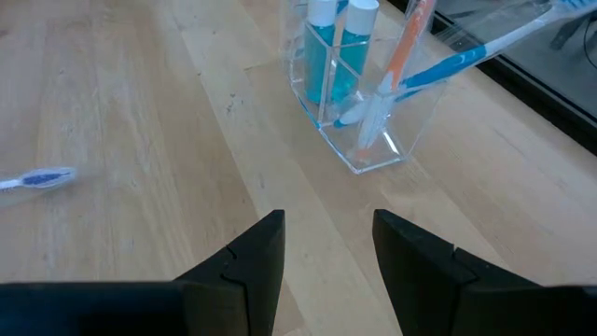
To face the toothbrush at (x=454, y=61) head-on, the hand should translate eight centimetres right and five centimetres up.
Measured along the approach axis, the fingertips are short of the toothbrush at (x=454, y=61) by ten centimetres.
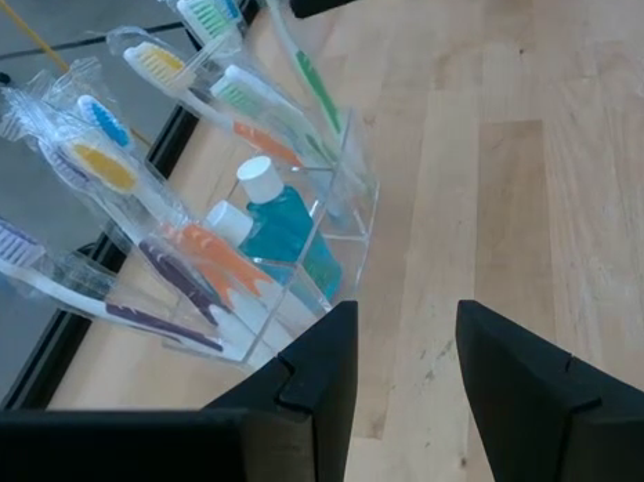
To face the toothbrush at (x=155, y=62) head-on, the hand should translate eleven centimetres left and six centimetres up.
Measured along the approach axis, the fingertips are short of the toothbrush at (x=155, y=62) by twelve centimetres.
